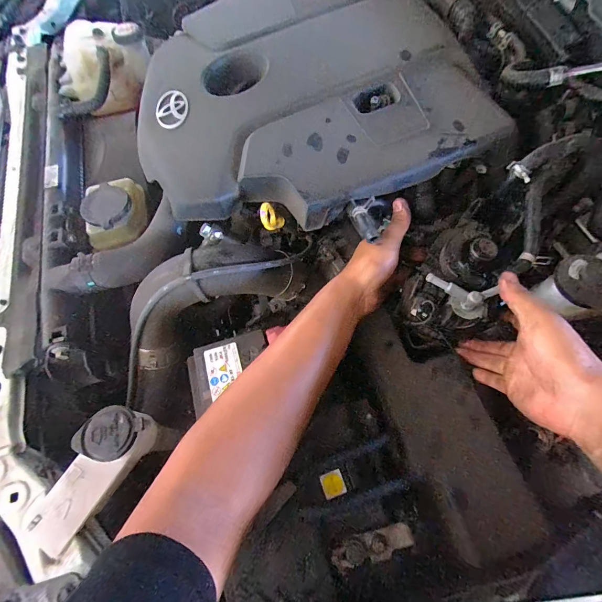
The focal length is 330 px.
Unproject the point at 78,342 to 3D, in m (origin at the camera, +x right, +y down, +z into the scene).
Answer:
(-0.275, 0.052, 0.402)

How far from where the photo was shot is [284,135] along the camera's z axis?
0.407 metres

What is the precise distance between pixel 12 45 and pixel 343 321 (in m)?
0.847

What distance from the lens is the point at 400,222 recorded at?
1.226ft

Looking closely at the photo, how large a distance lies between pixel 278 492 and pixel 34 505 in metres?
0.248

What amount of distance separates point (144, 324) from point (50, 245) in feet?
0.573

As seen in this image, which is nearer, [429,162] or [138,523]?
[138,523]

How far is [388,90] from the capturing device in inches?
16.10

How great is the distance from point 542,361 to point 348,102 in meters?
0.361

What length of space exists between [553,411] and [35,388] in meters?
0.534

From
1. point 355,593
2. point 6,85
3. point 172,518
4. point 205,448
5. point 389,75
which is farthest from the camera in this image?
point 6,85

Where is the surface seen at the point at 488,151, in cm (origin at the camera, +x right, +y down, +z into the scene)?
(21.2, -16.9, 36.7)

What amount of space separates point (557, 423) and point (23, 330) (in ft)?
1.900

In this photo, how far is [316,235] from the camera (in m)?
0.501

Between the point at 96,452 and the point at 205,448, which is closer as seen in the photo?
the point at 205,448

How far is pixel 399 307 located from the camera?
0.416 m

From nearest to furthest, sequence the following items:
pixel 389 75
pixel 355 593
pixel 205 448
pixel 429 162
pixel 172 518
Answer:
pixel 172 518
pixel 205 448
pixel 355 593
pixel 429 162
pixel 389 75

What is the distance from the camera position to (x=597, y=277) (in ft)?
1.014

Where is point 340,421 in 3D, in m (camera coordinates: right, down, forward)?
(0.043, 0.132, 0.354)

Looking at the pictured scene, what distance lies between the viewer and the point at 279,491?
31.3 centimetres

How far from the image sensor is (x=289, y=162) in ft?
1.297

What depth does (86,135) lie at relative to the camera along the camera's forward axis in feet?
1.811
